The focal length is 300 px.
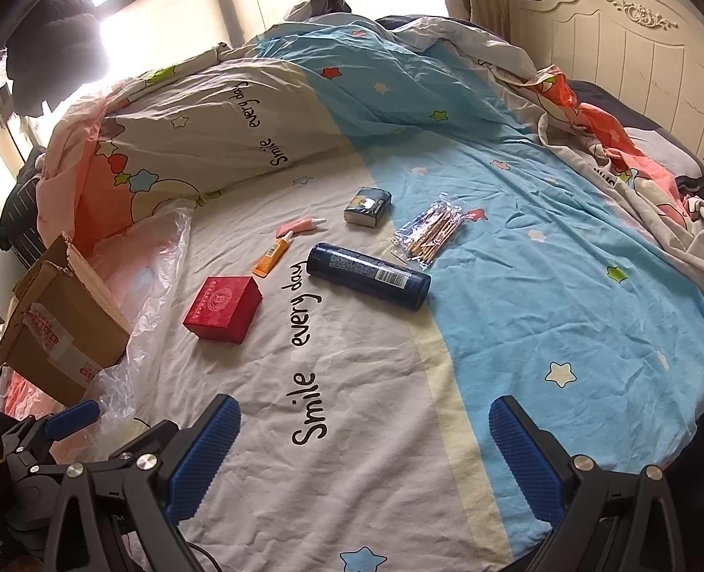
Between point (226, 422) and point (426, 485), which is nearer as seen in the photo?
point (226, 422)

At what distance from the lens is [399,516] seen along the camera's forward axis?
0.174m

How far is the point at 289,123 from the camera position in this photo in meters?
0.472

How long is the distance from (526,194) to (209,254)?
0.483 m

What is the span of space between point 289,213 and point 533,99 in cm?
55.4

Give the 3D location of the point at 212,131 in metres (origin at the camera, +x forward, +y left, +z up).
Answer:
(0.451, 0.255, 0.287)

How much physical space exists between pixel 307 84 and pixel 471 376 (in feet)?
1.720

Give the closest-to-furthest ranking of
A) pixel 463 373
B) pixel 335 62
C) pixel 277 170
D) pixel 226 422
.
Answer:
pixel 226 422 < pixel 463 373 < pixel 335 62 < pixel 277 170

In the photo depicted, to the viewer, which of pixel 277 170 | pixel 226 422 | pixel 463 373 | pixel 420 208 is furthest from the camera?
pixel 277 170

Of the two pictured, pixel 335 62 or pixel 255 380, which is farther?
pixel 335 62

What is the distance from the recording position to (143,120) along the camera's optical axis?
41.0 centimetres

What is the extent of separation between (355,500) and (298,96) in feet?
1.904

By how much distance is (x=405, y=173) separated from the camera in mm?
456

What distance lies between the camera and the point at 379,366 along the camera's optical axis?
259 mm

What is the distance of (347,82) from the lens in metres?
0.451

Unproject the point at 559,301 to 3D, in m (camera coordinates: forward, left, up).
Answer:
(0.262, -0.221, -0.012)

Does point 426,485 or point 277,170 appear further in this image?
point 277,170

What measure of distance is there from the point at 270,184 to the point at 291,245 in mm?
198

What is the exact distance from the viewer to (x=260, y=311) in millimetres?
324

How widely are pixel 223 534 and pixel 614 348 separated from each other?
1.384 ft

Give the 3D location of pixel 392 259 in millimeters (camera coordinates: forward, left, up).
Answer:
(338, -46, 30)

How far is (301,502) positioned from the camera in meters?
0.191

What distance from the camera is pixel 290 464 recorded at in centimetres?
21.4
